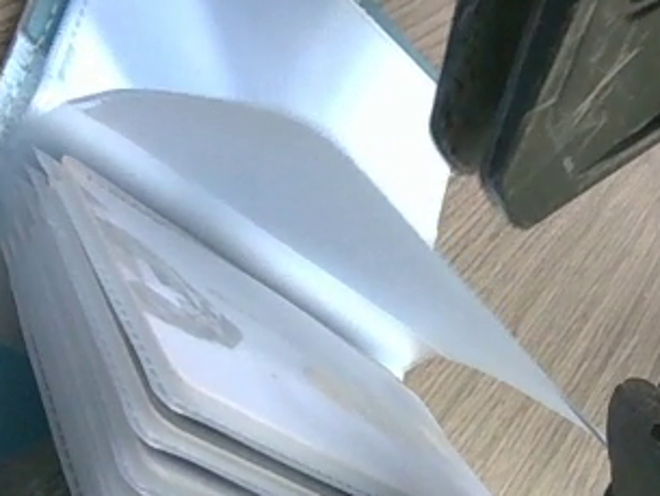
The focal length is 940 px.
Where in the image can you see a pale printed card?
(189, 332)

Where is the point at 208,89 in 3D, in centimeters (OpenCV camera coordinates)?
(-2.1, -2.8, 16.9)

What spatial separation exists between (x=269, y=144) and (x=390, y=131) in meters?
0.047

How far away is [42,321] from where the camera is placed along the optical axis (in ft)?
0.372

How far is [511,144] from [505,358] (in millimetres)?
110

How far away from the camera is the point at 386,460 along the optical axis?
0.121 metres

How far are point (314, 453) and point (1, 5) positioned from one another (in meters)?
0.084

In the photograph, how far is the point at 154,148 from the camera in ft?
0.491

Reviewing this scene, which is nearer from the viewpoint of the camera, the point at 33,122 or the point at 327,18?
the point at 33,122

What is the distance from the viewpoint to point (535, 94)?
131 mm

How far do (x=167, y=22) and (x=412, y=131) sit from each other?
0.068 m

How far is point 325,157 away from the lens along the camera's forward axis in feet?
0.581

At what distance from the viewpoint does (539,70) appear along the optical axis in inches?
5.14

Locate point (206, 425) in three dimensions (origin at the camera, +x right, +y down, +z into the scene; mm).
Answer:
(-12, 18, 93)

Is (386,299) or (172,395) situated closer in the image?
(172,395)

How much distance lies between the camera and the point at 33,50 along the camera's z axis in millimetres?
144

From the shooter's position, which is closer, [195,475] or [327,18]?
[195,475]

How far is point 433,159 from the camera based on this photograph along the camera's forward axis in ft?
0.719
